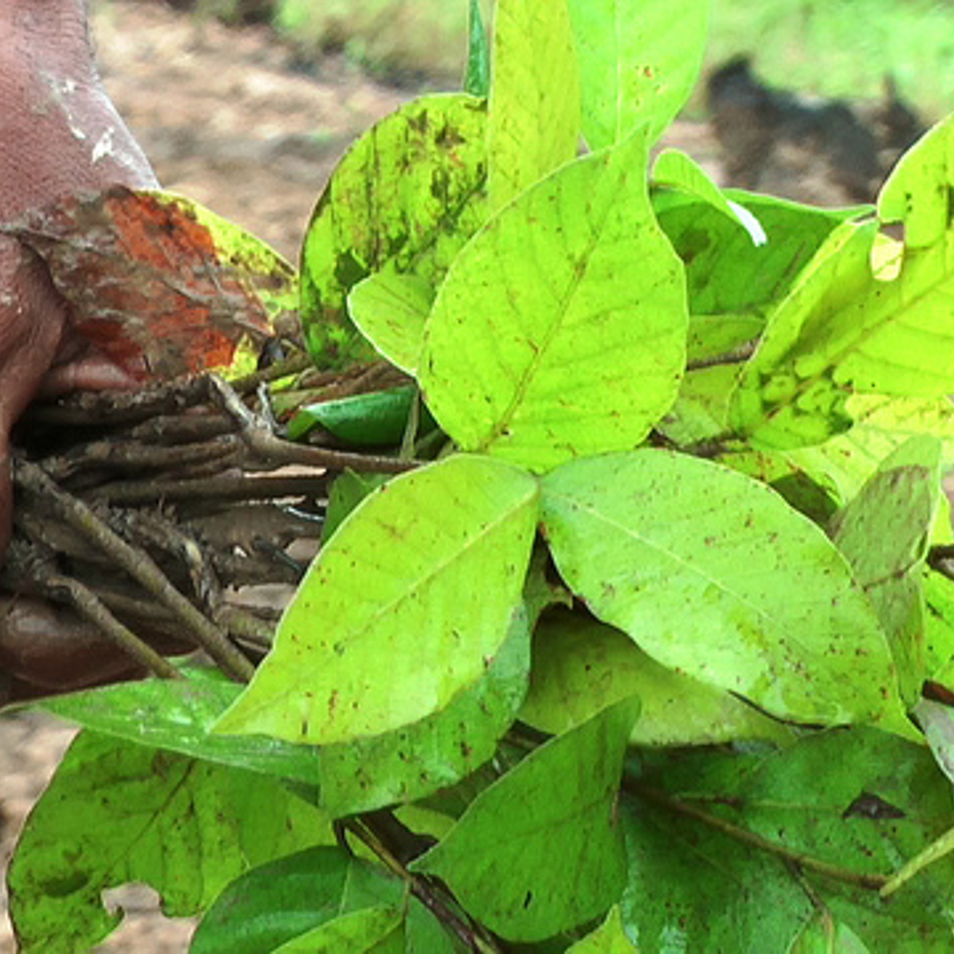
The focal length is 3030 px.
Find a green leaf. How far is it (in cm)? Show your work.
Location: (722, 584)
Endpoints: (552, 473), (902, 711)
Size in pixels = √((902 - 552)² + (711 - 473)²) = 423 px
Real size ≈ 9.3 cm
Distance from the camera = focal length × real size / size in pixels = 3030 × 9.3 / 423 = 66.6 cm
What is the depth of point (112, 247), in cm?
85.5
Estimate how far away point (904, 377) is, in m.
0.72
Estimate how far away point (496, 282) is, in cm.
66.9
